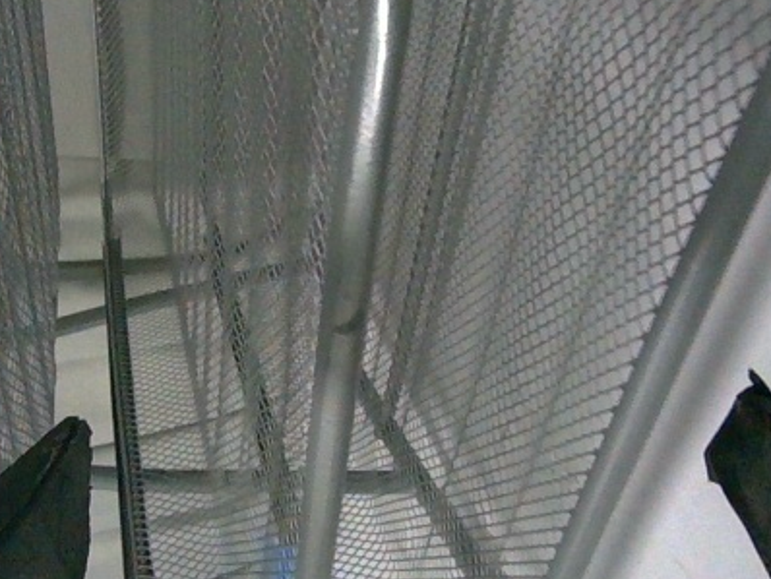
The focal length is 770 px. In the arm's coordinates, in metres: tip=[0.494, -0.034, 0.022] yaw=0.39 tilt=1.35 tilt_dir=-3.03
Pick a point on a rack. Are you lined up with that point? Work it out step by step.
Rack: pixel (349, 161)
Going straight down, the gripper lands at: (373, 420)
Gap right in the picture ≈ 0.004 m
Gap up in the picture ≈ 0.034 m
Picture right, in the arm's axes = (cos(yaw), sin(yaw)) = (cos(0.39), sin(0.39)) = (0.925, 0.380)
Picture up, in the arm's axes = (-sin(yaw), cos(yaw)) = (-0.380, 0.925)
Move = gap right * picture right + gap up * picture up = 0.004 * (0.925, 0.380) + 0.034 * (-0.380, 0.925) = (-0.009, 0.033) m
Target = tip + move = (0.494, -0.034) + (-0.009, 0.033) = (0.485, -0.001) m
Length of the move = sqrt((-0.009)^2 + 0.033^2) = 0.034 m
Lined up (within 0.02 m)? 0.034 >= 0.02, so no
